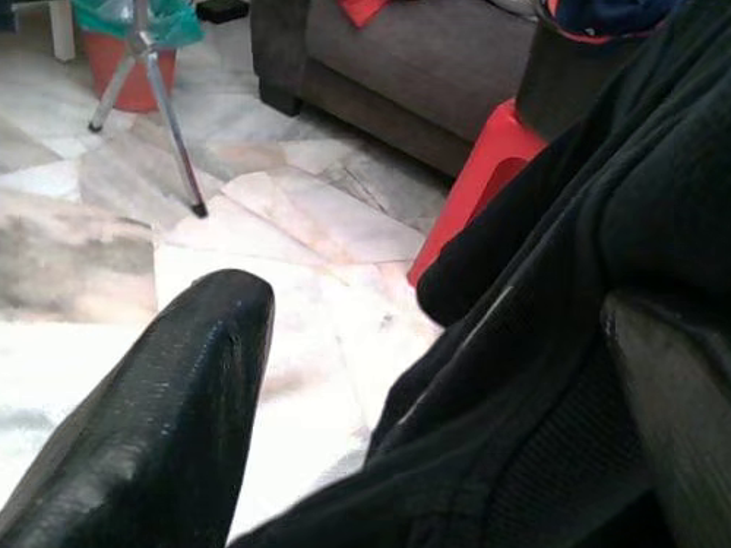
Question: how far away is the surface at (189, 386) from the camera in this shot
Reply in plain English.
Answer: The depth is 6.6 cm.

Question: Identify the one closer to the camera: the surface at (266, 478) or the surface at (641, 364). Reply in plain English.
Answer: Pretty sure it's the surface at (641, 364).

Question: What depth would a depth sensor at the camera report for the surface at (467, 504)? Reply in plain English.
Answer: I'd estimate 10.6 cm.

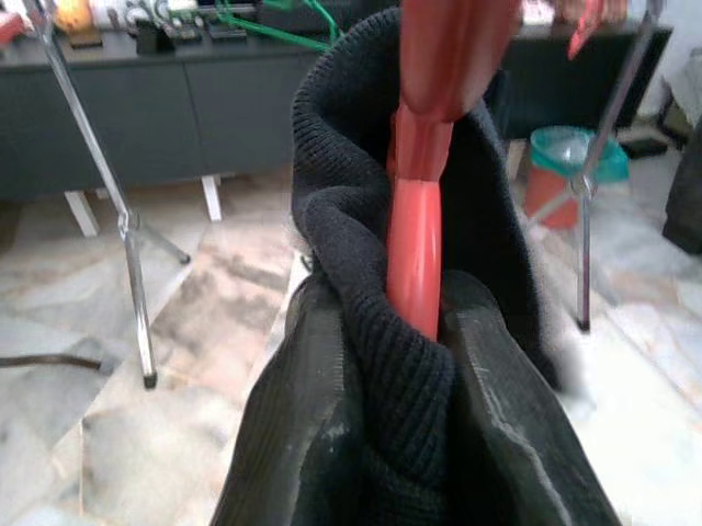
Question: how far away is the surface at (656, 379) from the camera in this shot
Reply in plain English.
Answer: The depth is 99.0 cm.

Question: Identify the one closer to the camera: the surface at (156, 83) or the surface at (642, 261). Reply in plain English.
Answer: Pretty sure it's the surface at (156, 83).

Question: What depth would a depth sensor at the camera report for the surface at (627, 390)? Reply in plain English.
Answer: I'd estimate 96.8 cm.

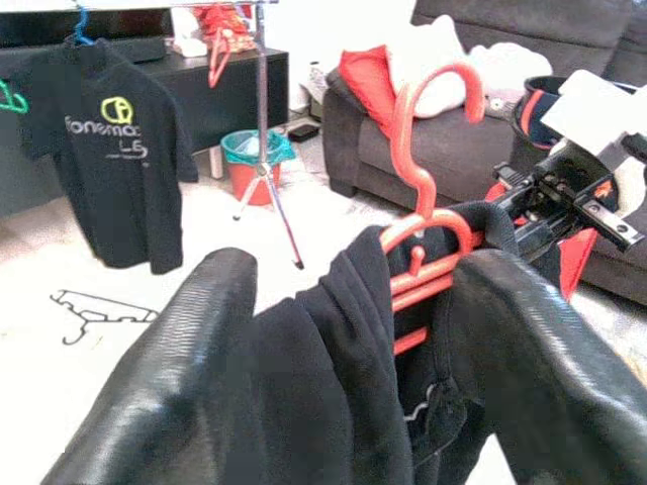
Question: how far away is the surface at (68, 98) from the camera in this shot
Reply in plain English.
Answer: The depth is 90.1 cm.

Question: Identify the one closer to the camera: the surface at (399, 284) or the surface at (378, 291). Reply in plain English.
Answer: Pretty sure it's the surface at (378, 291).

Question: What depth would a depth sensor at the camera report for the surface at (547, 370)? Reply in plain English.
Answer: I'd estimate 6.2 cm.

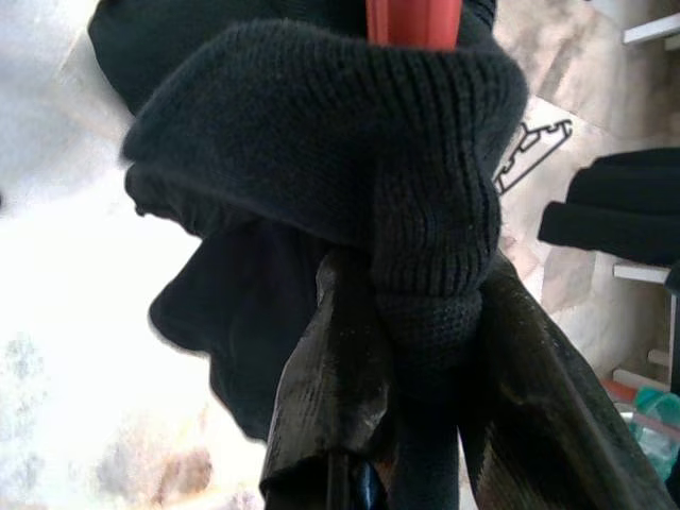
Question: how far away is the surface at (421, 338) from the camera in this shot
Reply in plain English.
Answer: The depth is 6.3 cm.

Question: Identify the one closer to the camera: the surface at (424, 290) or the surface at (4, 422). Reply in plain English.
Answer: Pretty sure it's the surface at (424, 290).

Question: What depth would a depth sensor at the camera report for the surface at (73, 476)? Reply in plain English.
Answer: I'd estimate 71.7 cm.

